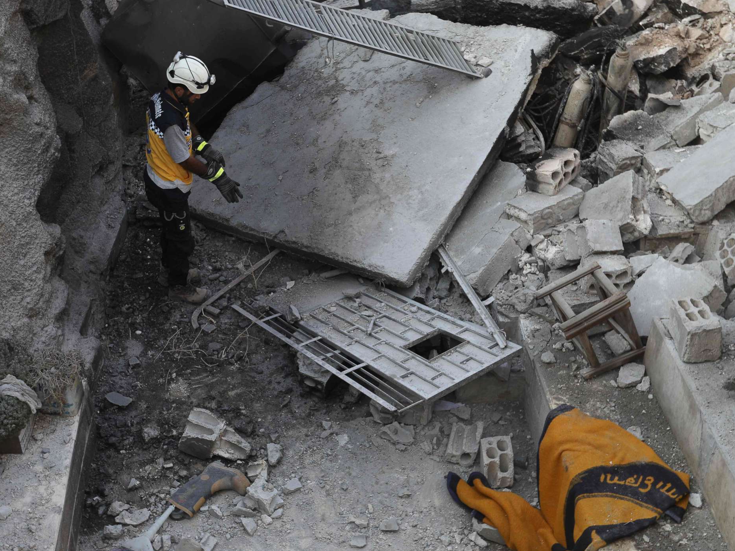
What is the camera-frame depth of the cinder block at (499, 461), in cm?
499.6
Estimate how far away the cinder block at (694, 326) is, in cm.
443.0
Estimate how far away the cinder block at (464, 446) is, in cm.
522.3
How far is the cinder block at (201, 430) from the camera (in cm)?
534.4
